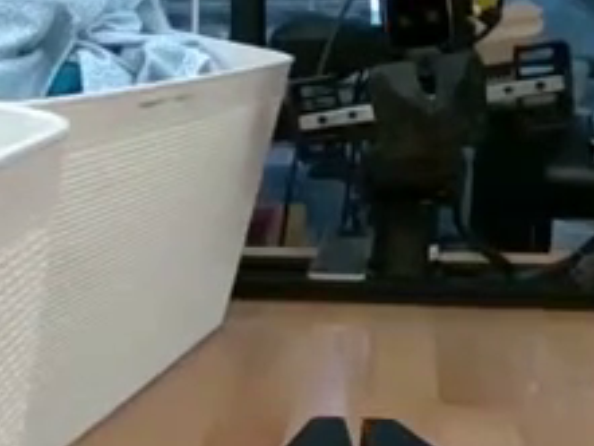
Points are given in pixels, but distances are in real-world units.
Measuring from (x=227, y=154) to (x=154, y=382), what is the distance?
16.0 cm

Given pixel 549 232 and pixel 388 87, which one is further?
pixel 549 232

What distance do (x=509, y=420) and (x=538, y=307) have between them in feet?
0.736

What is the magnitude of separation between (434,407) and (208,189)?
0.200m

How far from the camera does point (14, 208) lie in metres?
0.218

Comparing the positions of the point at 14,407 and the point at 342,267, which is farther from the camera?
the point at 342,267

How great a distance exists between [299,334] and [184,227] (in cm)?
16.7

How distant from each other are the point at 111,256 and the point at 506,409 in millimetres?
266

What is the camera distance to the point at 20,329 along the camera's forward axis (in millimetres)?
241

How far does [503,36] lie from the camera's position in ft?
1.944

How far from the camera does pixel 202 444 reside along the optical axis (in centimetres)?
49.2

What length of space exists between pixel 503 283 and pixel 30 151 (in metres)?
0.586

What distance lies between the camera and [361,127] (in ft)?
1.966

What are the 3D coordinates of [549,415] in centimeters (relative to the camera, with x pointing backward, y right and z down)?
(-54.1, 15.6, 12.0)

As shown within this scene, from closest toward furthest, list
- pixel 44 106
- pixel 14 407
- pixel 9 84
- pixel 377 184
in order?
pixel 14 407
pixel 44 106
pixel 9 84
pixel 377 184

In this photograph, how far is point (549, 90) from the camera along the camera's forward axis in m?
0.608

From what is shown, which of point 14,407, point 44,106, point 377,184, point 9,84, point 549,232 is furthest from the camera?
point 549,232

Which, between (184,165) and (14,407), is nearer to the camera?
(14,407)

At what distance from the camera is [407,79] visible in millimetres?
556

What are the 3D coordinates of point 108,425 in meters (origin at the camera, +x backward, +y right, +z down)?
(-0.513, -0.114, 0.123)

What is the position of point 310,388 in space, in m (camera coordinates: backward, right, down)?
(-0.574, 0.008, 0.111)

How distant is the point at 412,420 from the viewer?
53.0 centimetres

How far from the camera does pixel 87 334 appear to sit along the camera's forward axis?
0.462m
